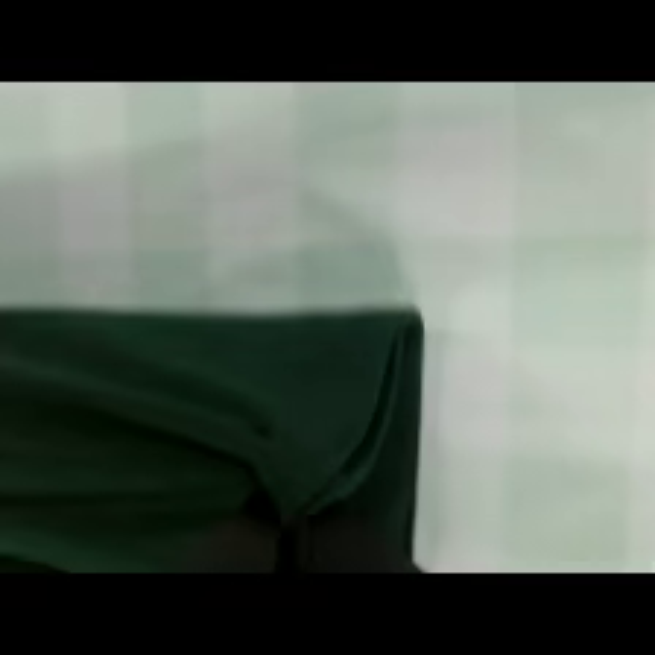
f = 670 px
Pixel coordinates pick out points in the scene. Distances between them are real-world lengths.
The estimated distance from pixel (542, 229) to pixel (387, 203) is 2.1 in.
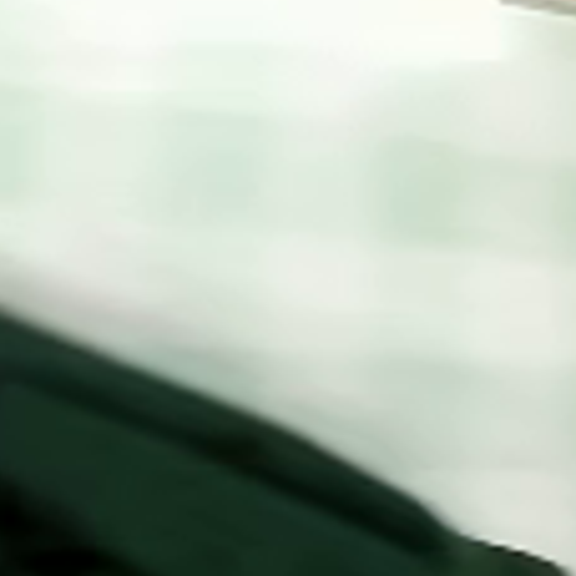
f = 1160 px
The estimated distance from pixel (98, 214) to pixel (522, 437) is 6.9 in.
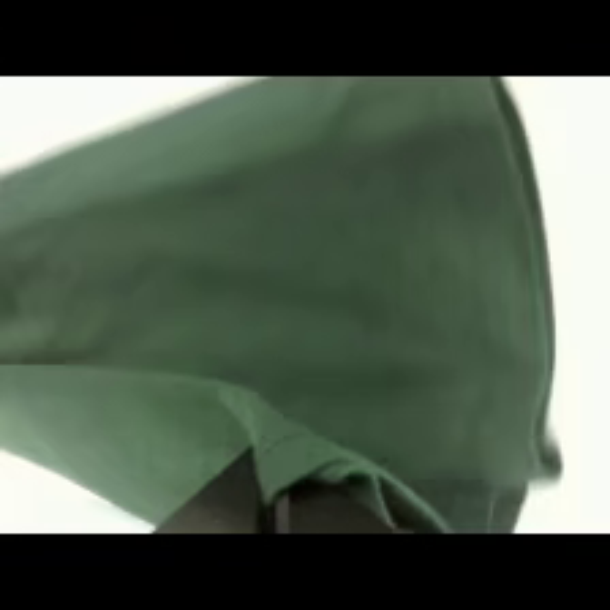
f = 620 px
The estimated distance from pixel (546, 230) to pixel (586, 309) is 1.2 in.
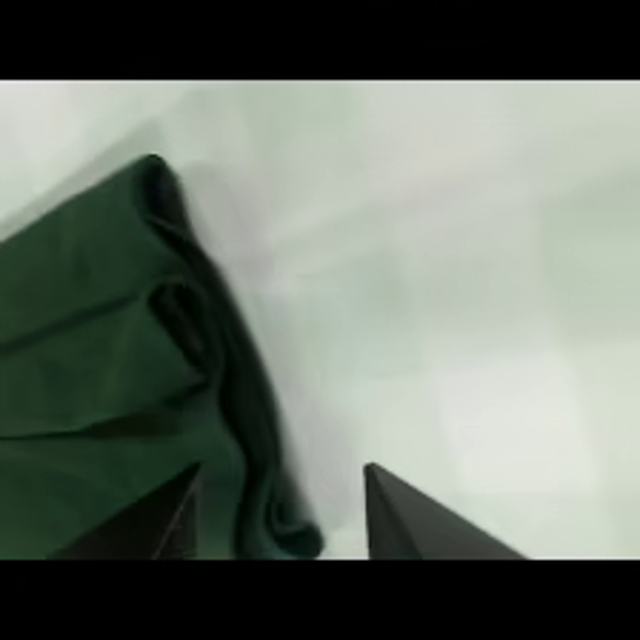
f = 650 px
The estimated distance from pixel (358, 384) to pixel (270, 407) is 1.6 in.
